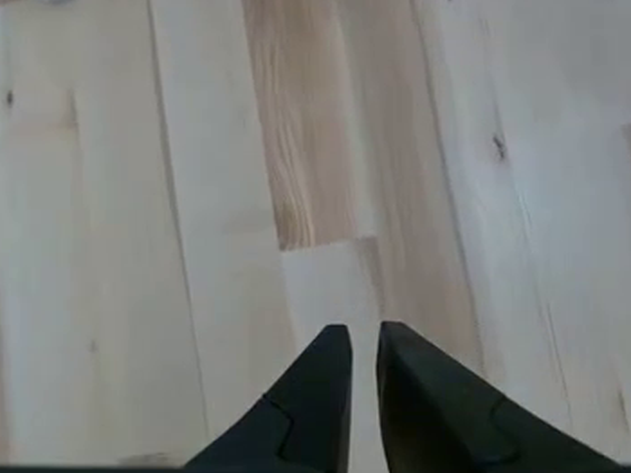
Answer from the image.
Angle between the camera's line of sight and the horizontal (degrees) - 81 deg
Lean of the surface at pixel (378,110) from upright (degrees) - 90 deg
